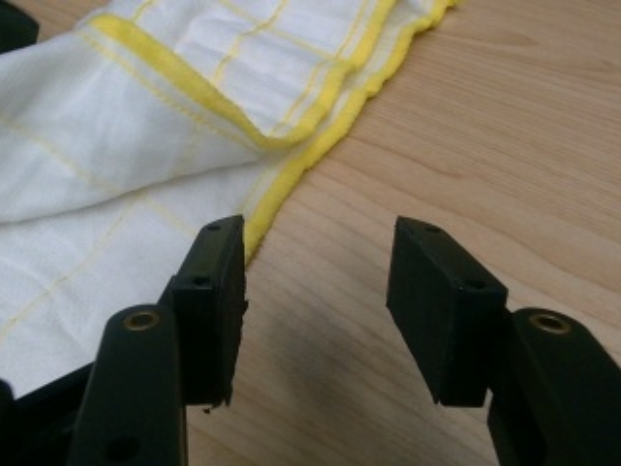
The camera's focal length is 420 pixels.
Q: Please report the distance between the lens and the spot at pixel x=606, y=131. Use centimetres.
A: I'd estimate 17.3 cm.
Q: Does the spot at pixel x=6, y=265 fall at a range of less than 7 cm from the camera? Answer yes or no.
A: no
Q: Depth check: which is nearer the camera, the spot at pixel x=534, y=274 or the spot at pixel x=175, y=350?
A: The spot at pixel x=175, y=350 is nearer the lens.
Q: please estimate depth for the spot at pixel x=557, y=282
Use centimetres.
A: Maybe 13.7 cm.
Q: How far back from the lens is the spot at pixel x=379, y=294, in centimetres?
A: About 13.1 cm.
Q: Can you tell if the spot at pixel x=92, y=327 is more than 9 cm away from the camera? Answer yes or no.
A: yes
